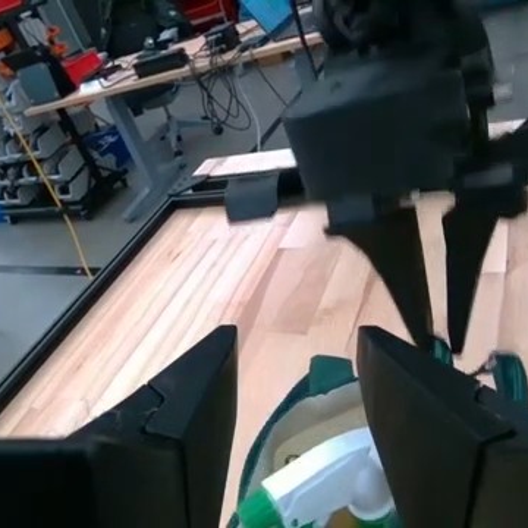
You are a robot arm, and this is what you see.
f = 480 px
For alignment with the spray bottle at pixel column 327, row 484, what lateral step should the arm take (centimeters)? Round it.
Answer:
Something like 2 centimeters right.
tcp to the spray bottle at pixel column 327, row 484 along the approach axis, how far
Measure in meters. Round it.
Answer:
It's 0.07 meters.
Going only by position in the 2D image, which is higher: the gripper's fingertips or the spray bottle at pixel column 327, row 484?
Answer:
The gripper's fingertips are higher in the 2D image.
